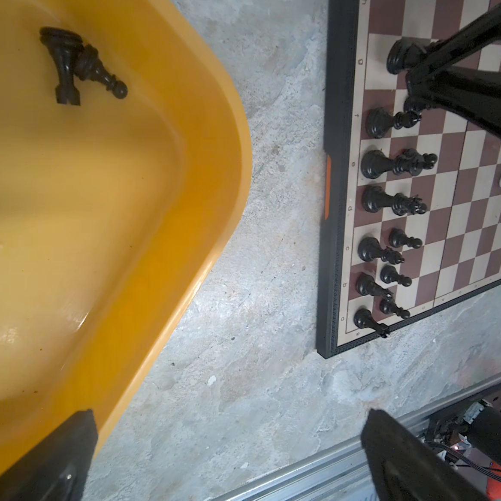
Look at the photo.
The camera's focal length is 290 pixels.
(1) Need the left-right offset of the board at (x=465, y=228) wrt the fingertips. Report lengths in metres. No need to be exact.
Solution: 0.25 metres right
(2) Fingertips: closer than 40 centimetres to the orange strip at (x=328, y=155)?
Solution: yes
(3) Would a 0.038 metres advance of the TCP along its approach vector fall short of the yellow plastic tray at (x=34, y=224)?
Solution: yes
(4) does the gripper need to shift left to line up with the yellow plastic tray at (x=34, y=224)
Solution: yes
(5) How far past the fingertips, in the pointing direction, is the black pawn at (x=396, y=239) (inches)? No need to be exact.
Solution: about 7 inches
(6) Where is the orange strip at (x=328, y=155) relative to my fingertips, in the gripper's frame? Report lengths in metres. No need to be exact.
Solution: 0.08 metres right, 0.06 metres up, 0.17 metres forward
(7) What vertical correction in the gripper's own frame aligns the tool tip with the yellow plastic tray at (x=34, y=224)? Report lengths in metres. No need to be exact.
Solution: 0.03 metres up
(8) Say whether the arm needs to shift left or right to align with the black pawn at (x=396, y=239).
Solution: right
